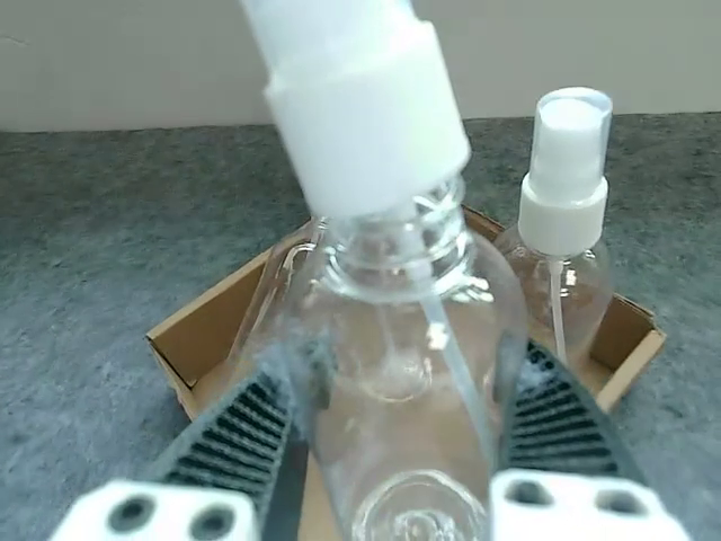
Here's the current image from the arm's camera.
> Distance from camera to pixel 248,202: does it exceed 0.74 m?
no
